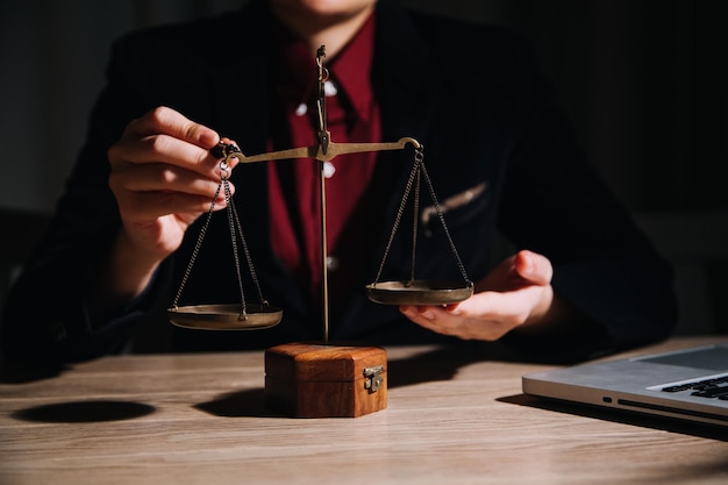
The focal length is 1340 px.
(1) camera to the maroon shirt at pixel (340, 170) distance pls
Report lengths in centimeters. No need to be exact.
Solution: It's 153 centimeters away.
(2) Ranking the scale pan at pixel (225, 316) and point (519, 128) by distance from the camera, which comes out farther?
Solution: Point (519, 128) is further away.
